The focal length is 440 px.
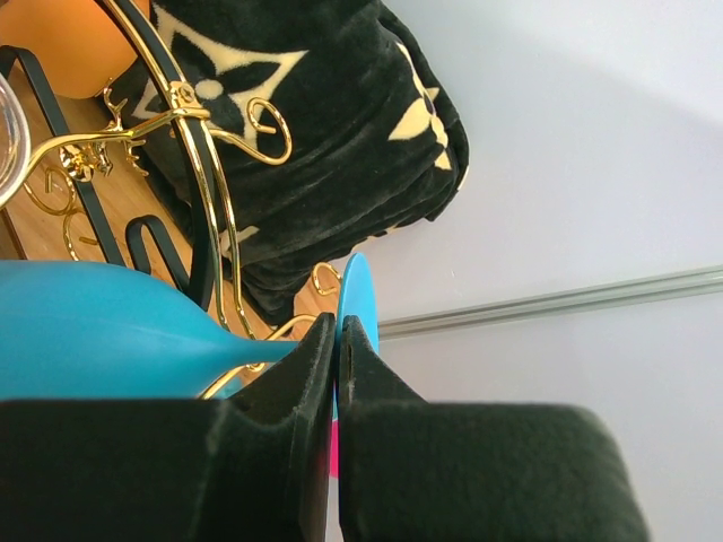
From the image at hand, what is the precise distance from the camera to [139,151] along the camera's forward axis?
510 mm

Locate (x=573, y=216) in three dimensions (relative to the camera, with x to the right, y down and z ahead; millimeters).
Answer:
(352, -85, 715)

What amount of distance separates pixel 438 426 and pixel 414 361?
0.858 meters

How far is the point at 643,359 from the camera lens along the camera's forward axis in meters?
0.666

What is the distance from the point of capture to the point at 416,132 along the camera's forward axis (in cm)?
51.6

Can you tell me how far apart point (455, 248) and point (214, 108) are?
20.18 inches

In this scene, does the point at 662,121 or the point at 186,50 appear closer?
the point at 186,50

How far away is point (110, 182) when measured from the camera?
19.26 inches

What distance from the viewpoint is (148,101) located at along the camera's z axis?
42.2cm

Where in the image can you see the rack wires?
[205,168]

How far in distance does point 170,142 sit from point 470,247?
536mm

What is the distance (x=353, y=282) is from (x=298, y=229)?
348 mm

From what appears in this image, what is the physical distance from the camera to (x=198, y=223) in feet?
0.728

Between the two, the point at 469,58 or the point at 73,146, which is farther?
the point at 469,58

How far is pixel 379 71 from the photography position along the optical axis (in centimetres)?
46.2

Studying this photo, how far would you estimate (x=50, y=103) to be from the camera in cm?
23.4

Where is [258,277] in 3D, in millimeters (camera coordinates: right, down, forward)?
(-134, 12, 588)
